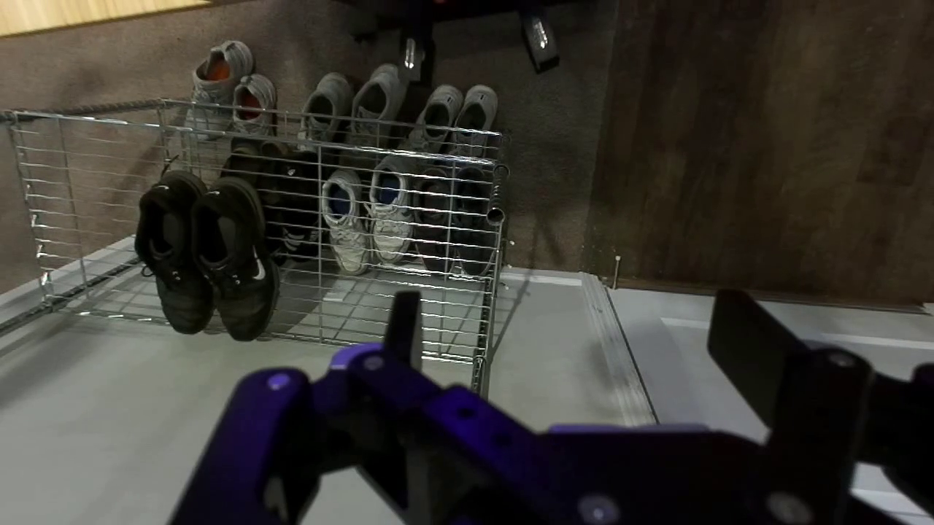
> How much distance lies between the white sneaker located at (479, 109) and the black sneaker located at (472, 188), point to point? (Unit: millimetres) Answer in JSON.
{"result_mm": 207}
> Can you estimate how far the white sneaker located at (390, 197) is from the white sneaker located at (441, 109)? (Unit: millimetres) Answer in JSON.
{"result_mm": 270}
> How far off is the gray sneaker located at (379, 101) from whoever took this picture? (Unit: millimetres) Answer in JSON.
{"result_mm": 1389}
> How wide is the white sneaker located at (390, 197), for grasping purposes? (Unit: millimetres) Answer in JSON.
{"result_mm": 105}
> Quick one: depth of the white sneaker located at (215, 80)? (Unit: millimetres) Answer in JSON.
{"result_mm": 1426}
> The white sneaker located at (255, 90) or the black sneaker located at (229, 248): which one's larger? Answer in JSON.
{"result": "black sneaker"}
